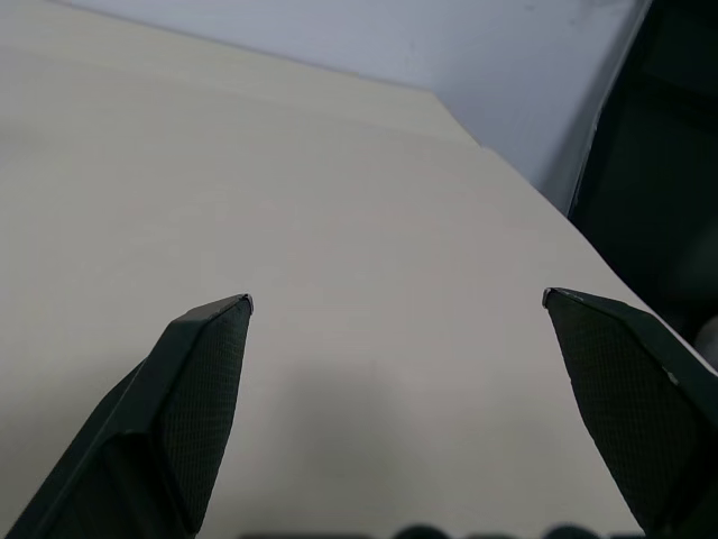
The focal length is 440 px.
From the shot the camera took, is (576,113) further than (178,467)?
Yes

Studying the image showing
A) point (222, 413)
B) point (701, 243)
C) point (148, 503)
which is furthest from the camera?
point (701, 243)

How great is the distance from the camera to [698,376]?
2.53 inches

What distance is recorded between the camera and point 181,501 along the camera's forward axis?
2.63 inches

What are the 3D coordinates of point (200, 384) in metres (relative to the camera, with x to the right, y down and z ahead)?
(-0.026, 0.019, 0.074)

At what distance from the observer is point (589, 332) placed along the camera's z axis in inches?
3.38

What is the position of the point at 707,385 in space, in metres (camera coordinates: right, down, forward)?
(0.051, 0.017, 0.063)

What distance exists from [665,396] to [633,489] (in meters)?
0.02

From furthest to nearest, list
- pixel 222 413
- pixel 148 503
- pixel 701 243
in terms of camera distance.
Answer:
1. pixel 701 243
2. pixel 222 413
3. pixel 148 503

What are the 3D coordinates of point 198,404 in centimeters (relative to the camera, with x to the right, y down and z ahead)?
(-2.6, 2.2, 7.3)

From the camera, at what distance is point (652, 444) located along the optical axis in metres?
0.07

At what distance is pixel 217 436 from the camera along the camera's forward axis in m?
0.08

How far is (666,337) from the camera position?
7.2 cm

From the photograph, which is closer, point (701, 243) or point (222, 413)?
point (222, 413)

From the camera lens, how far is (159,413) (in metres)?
0.06

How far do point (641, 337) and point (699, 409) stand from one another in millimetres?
14

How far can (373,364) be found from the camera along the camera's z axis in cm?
18.3

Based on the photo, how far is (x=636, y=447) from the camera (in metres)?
0.07

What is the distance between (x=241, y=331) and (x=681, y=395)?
0.08 m

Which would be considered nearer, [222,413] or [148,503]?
[148,503]

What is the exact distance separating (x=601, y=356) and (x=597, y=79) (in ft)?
2.71
